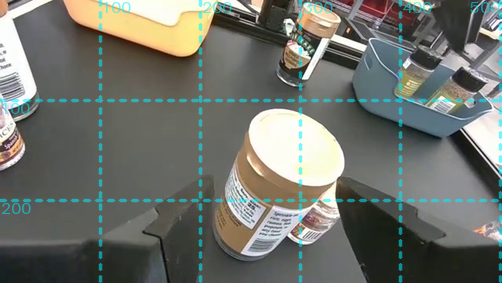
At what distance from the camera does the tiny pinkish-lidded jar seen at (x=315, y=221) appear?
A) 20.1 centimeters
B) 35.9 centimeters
A)
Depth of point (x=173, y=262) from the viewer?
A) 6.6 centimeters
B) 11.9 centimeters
A)
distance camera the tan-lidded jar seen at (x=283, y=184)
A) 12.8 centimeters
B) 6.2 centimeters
A)
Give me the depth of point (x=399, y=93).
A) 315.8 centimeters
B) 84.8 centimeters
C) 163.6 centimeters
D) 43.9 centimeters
D)
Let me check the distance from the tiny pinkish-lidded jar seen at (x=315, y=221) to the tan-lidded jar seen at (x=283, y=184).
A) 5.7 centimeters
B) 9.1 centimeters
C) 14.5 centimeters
B)
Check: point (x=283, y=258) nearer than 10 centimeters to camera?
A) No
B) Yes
A)
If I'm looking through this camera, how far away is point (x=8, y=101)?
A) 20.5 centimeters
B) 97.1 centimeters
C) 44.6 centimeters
A)
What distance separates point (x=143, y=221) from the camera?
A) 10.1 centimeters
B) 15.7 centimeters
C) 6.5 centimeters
C)
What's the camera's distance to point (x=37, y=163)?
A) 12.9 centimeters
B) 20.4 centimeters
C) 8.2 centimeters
B)
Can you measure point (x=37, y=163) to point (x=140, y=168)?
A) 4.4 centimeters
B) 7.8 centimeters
B)
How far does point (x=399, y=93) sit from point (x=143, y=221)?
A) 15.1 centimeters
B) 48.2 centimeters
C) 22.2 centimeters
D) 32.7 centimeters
B)
